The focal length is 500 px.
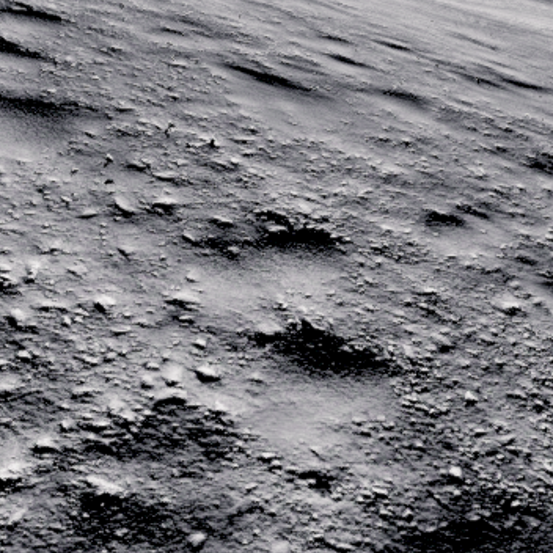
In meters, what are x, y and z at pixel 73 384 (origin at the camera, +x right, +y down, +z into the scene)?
(-0.82, 0.46, 2.14)

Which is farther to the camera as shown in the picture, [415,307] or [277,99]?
[277,99]

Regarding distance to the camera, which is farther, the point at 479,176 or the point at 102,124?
the point at 479,176

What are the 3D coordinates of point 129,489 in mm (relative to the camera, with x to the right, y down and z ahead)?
(-522, 769, 1784)

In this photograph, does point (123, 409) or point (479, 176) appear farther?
point (479, 176)

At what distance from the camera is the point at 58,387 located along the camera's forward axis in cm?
212

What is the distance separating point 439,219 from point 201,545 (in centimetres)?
314

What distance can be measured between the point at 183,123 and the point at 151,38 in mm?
2066

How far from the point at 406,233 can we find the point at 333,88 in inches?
118

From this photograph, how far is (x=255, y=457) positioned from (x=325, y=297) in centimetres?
118

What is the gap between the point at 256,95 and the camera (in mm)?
5392

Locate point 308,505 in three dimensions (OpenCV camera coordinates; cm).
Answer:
(12, 88, 181)

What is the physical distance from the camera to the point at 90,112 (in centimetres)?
430

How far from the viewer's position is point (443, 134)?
5.70 metres

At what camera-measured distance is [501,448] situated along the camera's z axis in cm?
217

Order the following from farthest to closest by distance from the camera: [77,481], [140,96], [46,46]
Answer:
[46,46]
[140,96]
[77,481]

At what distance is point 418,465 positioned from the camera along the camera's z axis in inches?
79.9

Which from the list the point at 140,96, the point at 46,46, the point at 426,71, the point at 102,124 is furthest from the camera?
the point at 426,71

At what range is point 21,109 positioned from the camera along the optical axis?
4.11 m

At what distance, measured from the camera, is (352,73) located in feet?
22.6

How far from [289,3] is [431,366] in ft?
28.6

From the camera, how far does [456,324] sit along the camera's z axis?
2.90 m

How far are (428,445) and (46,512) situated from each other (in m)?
1.52
